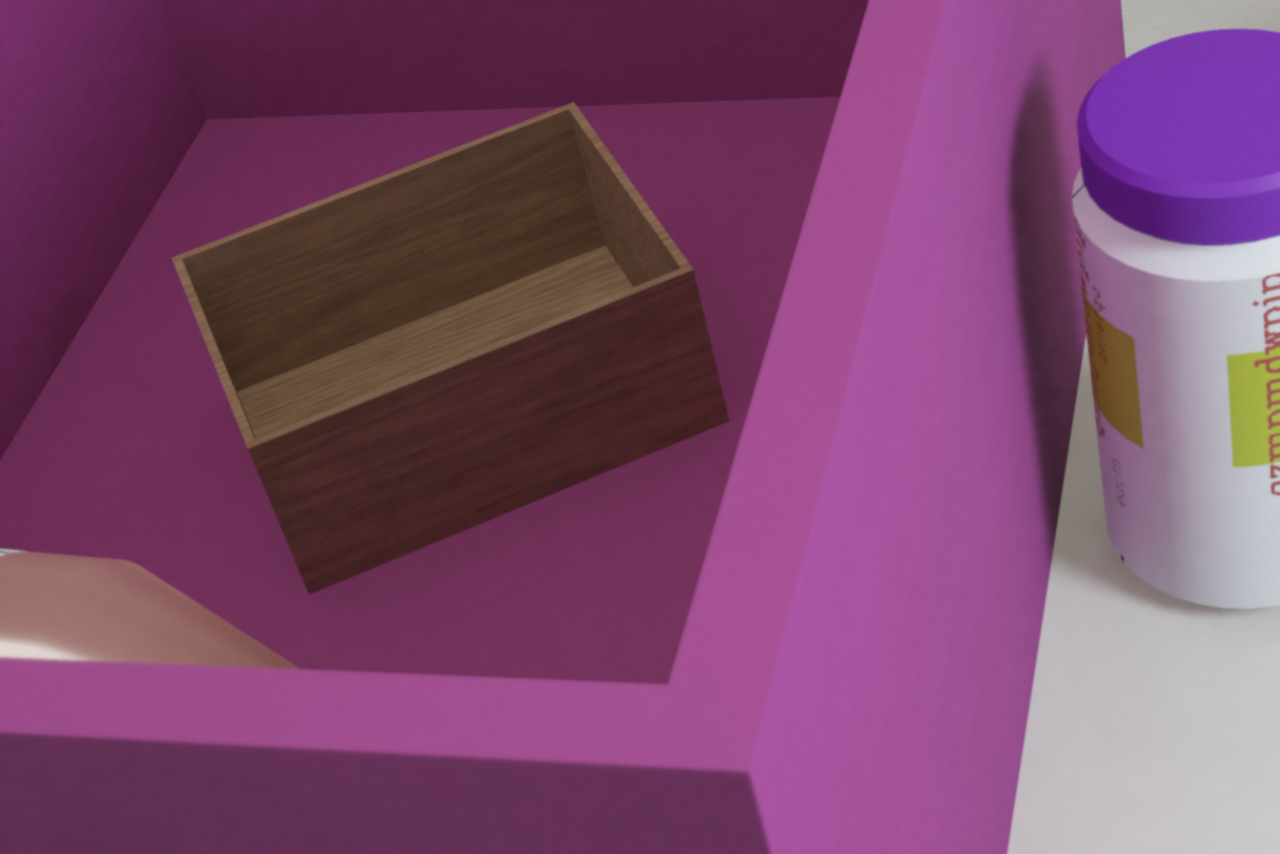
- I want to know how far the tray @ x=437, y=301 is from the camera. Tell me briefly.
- Around 653 millimetres.
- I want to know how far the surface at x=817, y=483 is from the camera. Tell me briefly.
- Around 331 millimetres.
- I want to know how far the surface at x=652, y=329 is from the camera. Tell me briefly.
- Around 576 millimetres.
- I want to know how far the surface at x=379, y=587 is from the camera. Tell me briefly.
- Around 582 millimetres.
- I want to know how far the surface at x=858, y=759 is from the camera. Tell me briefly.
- Around 355 millimetres.
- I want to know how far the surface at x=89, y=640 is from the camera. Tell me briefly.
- Around 392 millimetres.
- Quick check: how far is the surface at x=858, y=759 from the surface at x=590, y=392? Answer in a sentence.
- They're about 237 millimetres apart.
